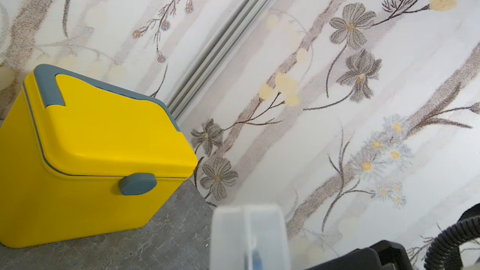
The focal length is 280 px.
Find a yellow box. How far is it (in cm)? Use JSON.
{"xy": [91, 157], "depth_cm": 28.3}
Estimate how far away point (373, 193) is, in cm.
58.7
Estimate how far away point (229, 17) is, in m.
0.695
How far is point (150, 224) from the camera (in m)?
0.480
